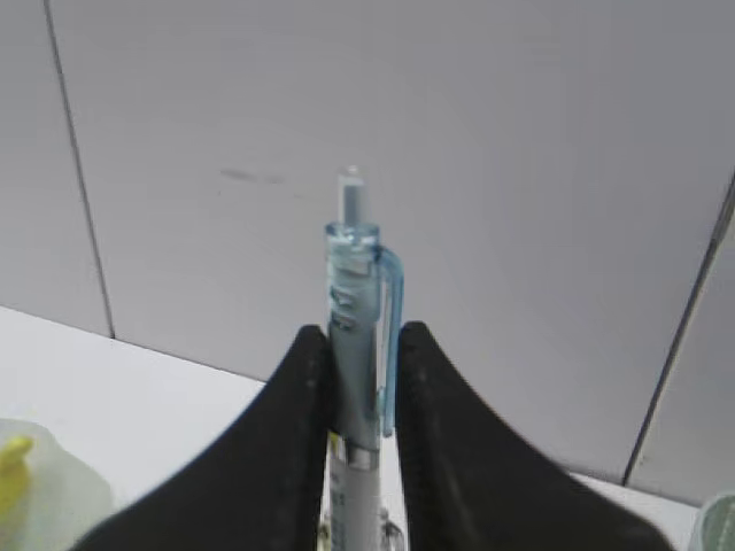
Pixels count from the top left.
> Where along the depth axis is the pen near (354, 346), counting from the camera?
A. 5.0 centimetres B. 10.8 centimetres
B
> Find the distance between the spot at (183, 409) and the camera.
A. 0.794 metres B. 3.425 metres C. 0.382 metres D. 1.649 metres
C
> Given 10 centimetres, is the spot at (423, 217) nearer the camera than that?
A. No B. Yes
A
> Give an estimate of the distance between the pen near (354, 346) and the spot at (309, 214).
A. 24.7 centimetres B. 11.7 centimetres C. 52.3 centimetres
A
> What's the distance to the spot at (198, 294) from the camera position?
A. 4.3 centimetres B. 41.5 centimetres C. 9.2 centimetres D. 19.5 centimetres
B
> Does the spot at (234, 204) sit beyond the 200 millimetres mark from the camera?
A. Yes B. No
A
